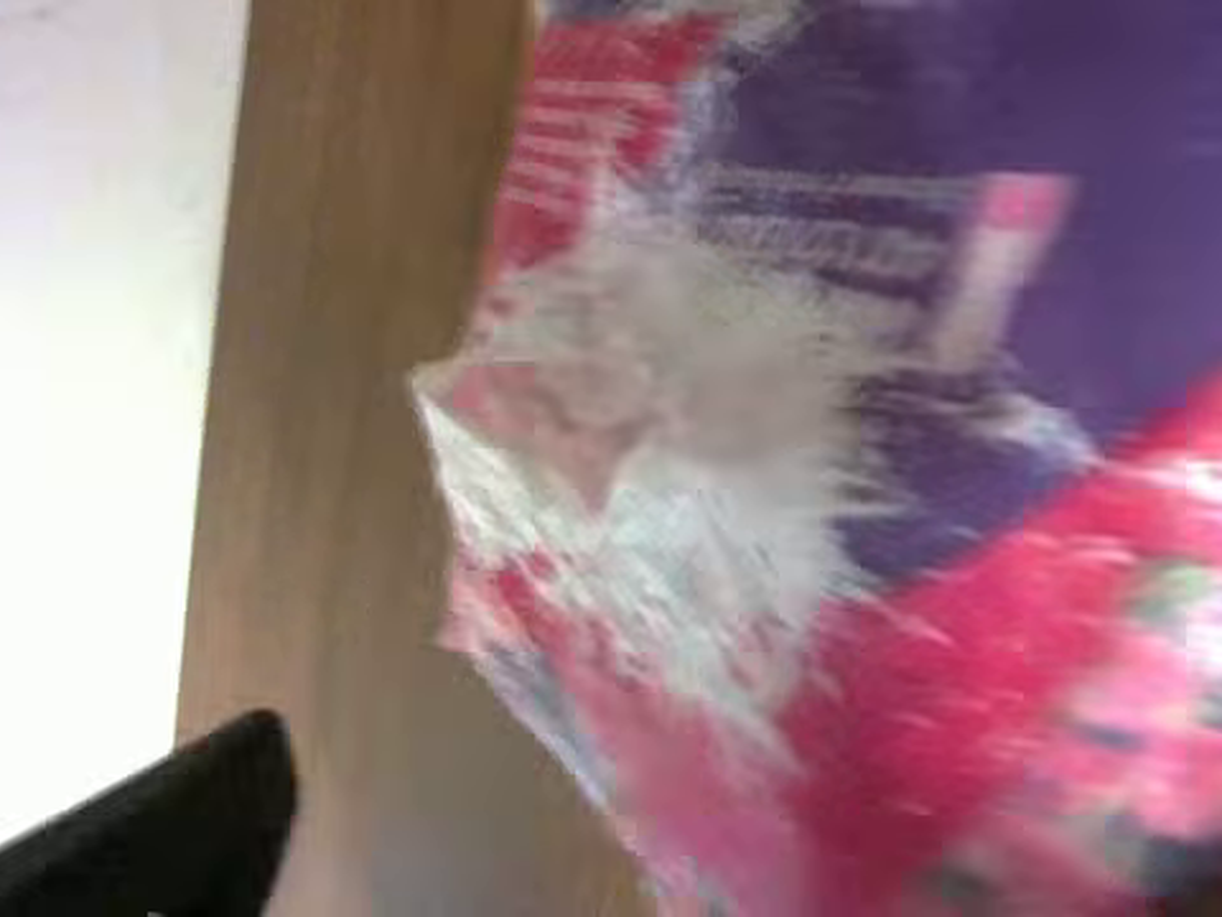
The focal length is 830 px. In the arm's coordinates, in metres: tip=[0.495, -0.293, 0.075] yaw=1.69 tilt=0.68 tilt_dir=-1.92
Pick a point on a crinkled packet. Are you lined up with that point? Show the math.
Crinkled packet: at (955, 403)
Spot straight below the gripper: (932, 595)
Offset right in the image ≈ 0.031 m
Offset up in the image ≈ 0.043 m
Image right, in the arm's axes = (cos(yaw), sin(yaw)) = (cos(1.69), sin(1.69)) = (-0.119, 0.993)
Image up, in the arm's axes = (-sin(yaw), cos(yaw)) = (-0.993, -0.119)
Move = offset right × image right + offset up × image up = 0.031 × (-0.119, 0.993) + 0.043 × (-0.993, -0.119) = (-0.046, 0.026) m
Target = tip + move = (0.495, -0.293) + (-0.046, 0.026) = (0.449, -0.267) m
Distance to move = √((-0.046)² + 0.026²) = 0.053 m
Lined up (within 0.02 m)? 0.053 ≥ 0.02, so no
